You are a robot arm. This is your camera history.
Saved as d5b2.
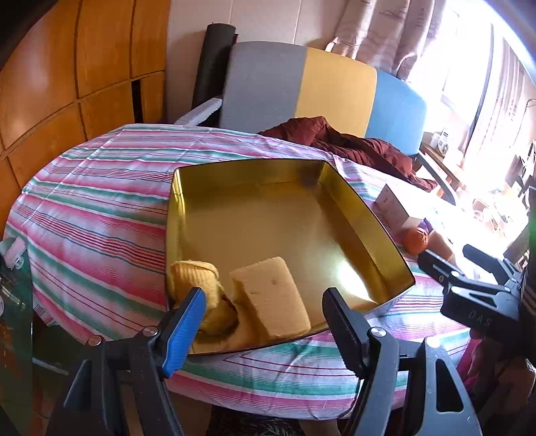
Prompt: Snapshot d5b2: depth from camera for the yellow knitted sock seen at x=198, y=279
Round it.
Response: Relative to the camera, the yellow knitted sock seen at x=198, y=279 sits at a depth of 0.16 metres.

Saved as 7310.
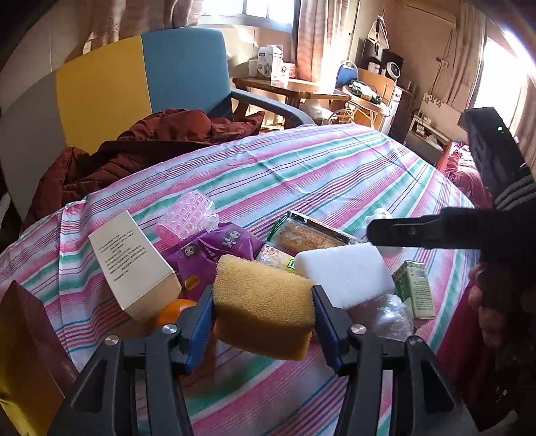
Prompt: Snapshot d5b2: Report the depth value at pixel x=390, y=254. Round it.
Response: Measured from the camera, pixel x=390, y=254 is 0.24 metres away.

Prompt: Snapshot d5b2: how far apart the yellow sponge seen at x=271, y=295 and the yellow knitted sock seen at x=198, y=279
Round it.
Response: The Euclidean distance from the yellow sponge seen at x=271, y=295 to the yellow knitted sock seen at x=198, y=279 measures 0.06 metres.

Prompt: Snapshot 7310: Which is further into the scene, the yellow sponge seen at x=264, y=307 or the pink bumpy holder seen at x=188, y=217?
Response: When the yellow sponge seen at x=264, y=307 and the pink bumpy holder seen at x=188, y=217 are compared by camera distance, the farther is the pink bumpy holder.

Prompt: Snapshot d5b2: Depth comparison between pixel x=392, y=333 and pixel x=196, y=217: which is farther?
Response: Of pixel x=392, y=333 and pixel x=196, y=217, the one with the larger depth is pixel x=196, y=217.

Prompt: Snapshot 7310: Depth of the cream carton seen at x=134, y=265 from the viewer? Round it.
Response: The estimated depth of the cream carton seen at x=134, y=265 from the camera is 0.14 metres.

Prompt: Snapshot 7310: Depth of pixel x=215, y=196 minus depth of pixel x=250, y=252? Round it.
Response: Pixel x=215, y=196 is more remote from the camera than pixel x=250, y=252 by 0.09 metres.

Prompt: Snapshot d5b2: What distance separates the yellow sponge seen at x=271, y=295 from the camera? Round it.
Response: Measured from the camera, the yellow sponge seen at x=271, y=295 is 0.17 metres away.

